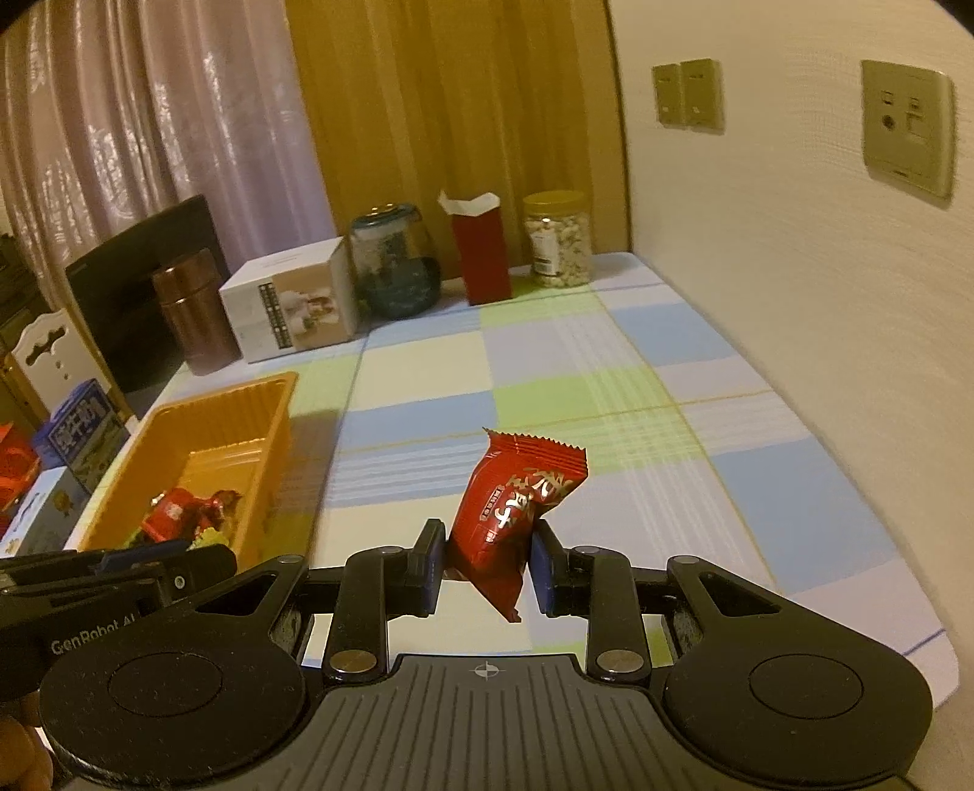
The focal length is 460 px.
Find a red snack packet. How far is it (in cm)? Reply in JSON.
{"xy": [515, 515], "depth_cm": 12.3}
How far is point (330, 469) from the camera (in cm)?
43.1
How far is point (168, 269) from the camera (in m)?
0.562
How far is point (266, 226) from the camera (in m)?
1.423
